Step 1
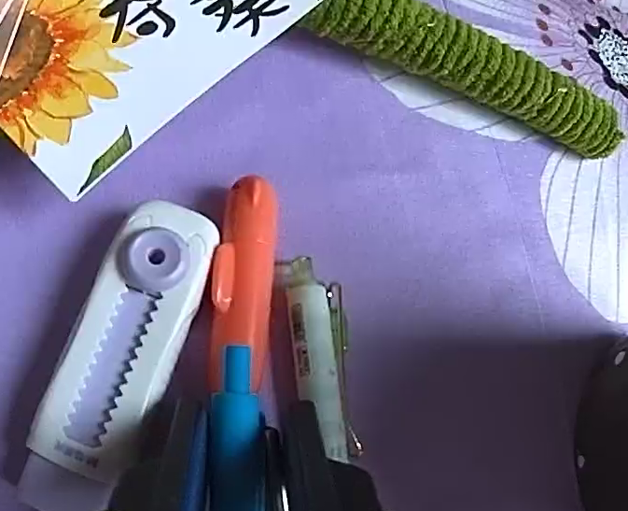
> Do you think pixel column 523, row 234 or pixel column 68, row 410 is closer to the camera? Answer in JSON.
{"estimate": "pixel column 68, row 410"}
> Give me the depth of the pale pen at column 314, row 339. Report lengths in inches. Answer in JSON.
{"estimate_in": 5.3}
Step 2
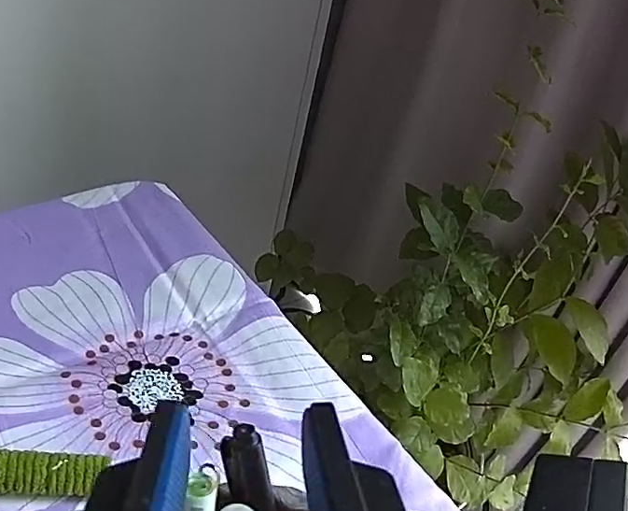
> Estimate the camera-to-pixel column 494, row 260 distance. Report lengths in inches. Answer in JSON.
{"estimate_in": 21.8}
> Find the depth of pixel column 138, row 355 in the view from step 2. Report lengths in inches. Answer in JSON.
{"estimate_in": 13.1}
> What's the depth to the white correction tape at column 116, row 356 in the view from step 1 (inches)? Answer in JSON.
{"estimate_in": 4.6}
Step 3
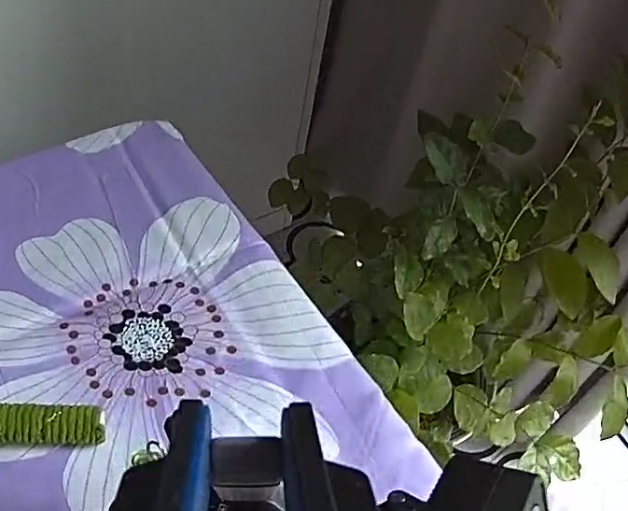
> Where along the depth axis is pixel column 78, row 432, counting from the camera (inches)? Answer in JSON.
{"estimate_in": 10.9}
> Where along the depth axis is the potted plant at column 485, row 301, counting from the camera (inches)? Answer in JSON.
{"estimate_in": 24.1}
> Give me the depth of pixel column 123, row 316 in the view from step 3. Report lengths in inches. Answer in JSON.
{"estimate_in": 13.6}
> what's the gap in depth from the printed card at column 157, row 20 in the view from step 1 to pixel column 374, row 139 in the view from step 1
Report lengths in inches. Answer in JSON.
{"estimate_in": 1.4}
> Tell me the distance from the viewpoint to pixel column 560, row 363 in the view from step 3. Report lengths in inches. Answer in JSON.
{"estimate_in": 24.9}
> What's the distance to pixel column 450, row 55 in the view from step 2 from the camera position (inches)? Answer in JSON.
{"estimate_in": 28.1}
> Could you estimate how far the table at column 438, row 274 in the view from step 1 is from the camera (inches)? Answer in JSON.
{"estimate_in": 6.3}
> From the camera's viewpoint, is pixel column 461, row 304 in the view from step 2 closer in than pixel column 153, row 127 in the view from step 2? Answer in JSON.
{"estimate": true}
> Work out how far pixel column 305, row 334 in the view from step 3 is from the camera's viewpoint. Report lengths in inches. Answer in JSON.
{"estimate_in": 14.3}
